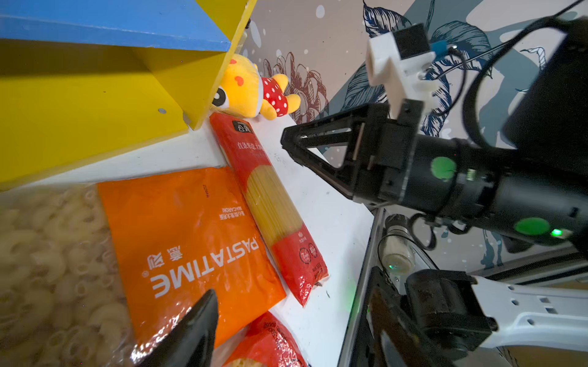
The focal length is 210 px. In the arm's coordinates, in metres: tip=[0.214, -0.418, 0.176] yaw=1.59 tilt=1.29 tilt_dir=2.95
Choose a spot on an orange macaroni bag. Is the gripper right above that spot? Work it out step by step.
Orange macaroni bag: pixel (186, 237)
Going straight down, the gripper lands at: (200, 339)
Gap right in the picture ≈ -0.035 m
Gap up in the picture ≈ 0.074 m
Picture right, in the arm's axes = (cos(yaw), sin(yaw)) = (cos(1.59), sin(1.59)) = (-0.019, 1.000)
Picture up, in the arm's axes = (-sin(yaw), cos(yaw)) = (-1.000, -0.019)
Move = gap right × picture right + gap up × picture up = -0.035 × (-0.019, 1.000) + 0.074 × (-1.000, -0.019) = (-0.073, -0.036) m
Goal = tip + move = (0.214, -0.418) + (-0.073, -0.036) = (0.141, -0.454) m
Distance to move = √((-0.073)² + (-0.036)²) = 0.081 m
Lined up (within 0.02 m)? 0.081 ≥ 0.02, so no
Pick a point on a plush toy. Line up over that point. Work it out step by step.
Plush toy: pixel (250, 94)
Going straight down, the gripper lands at: (200, 339)
Gap right in the picture ≈ -0.020 m (measured in the arm's xy plane; from this camera angle, the point appears right of the landing spot)
Gap up in the picture ≈ 0.311 m
Picture right, in the arm's axes = (cos(yaw), sin(yaw)) = (cos(1.59), sin(1.59)) = (-0.019, 1.000)
Picture up, in the arm's axes = (-sin(yaw), cos(yaw)) = (-1.000, -0.019)
Move = gap right × picture right + gap up × picture up = -0.020 × (-0.019, 1.000) + 0.311 × (-1.000, -0.019) = (-0.311, -0.026) m
Goal = tip + move = (0.214, -0.418) + (-0.311, -0.026) = (-0.097, -0.444) m
Distance to move = √((-0.311)² + (-0.026)²) = 0.312 m
Lined up before moving (within 0.02 m)? 0.312 ≥ 0.02, so no
